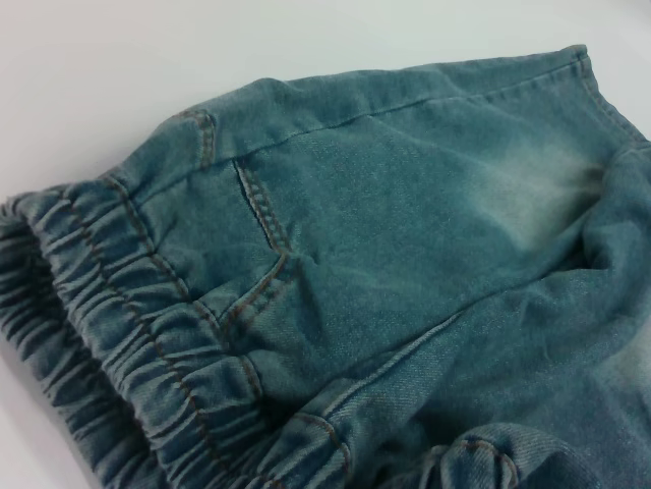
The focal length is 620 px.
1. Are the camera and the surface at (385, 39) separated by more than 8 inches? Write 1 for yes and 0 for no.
1
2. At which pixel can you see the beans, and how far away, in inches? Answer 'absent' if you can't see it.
absent
